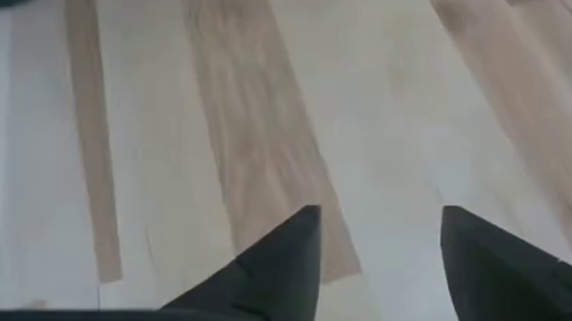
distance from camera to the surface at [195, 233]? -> 188 mm
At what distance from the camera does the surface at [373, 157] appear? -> 198 mm
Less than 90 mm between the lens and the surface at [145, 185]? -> no
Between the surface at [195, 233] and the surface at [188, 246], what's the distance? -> 6 mm
